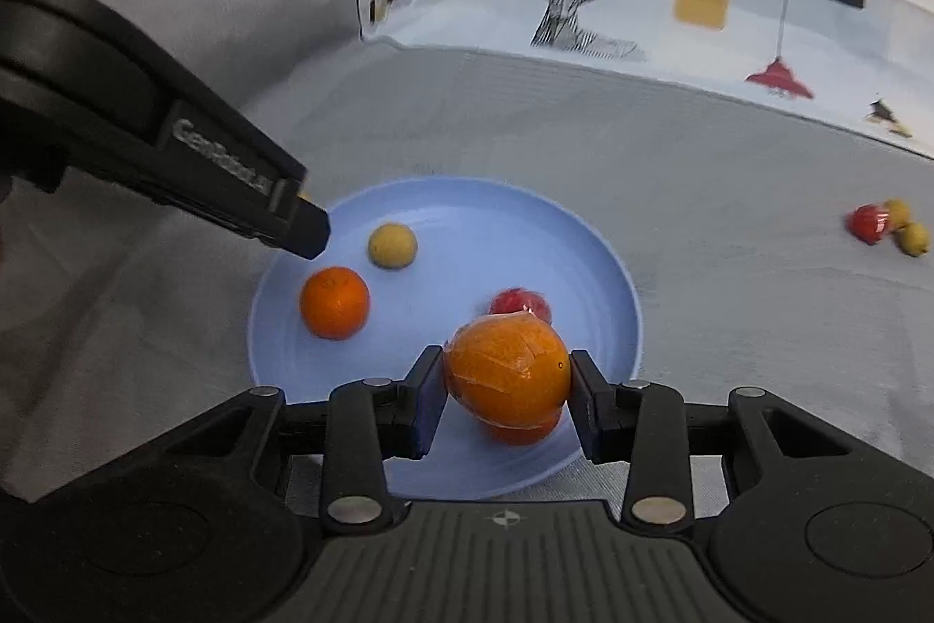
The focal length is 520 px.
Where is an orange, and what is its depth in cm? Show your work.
Pixel: (335, 301)
Endpoints: (334, 266), (334, 338)
Apparent size = 338 - 266 = 72 px
Actual size ≈ 3.7 cm
Distance = focal length × actual size / apparent size = 520 × 3.7 / 72 = 26.7 cm
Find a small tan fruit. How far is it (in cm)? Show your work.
Pixel: (393, 245)
Endpoints: (368, 245), (417, 245)
Apparent size = 417 - 368 = 49 px
Actual size ≈ 2.9 cm
Distance = focal length × actual size / apparent size = 520 × 2.9 / 49 = 30.8 cm
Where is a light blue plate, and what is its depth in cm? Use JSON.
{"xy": [488, 239], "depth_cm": 30.7}
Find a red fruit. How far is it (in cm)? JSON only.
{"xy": [868, 223], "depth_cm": 32.2}
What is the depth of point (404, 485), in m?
0.197
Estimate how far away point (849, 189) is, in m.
0.370
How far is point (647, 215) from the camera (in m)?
0.339
